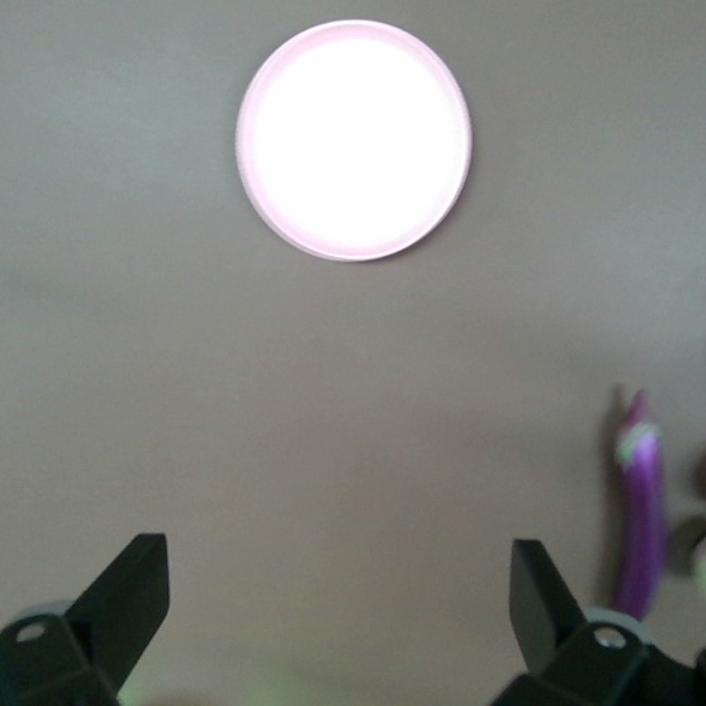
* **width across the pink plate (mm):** 199
